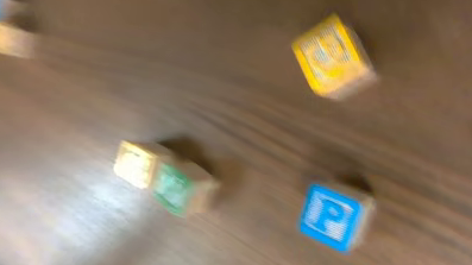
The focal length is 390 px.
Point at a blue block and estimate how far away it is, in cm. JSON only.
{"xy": [332, 221], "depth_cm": 21.5}
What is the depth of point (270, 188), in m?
0.27
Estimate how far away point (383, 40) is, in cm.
22.5
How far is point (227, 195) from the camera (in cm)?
29.4
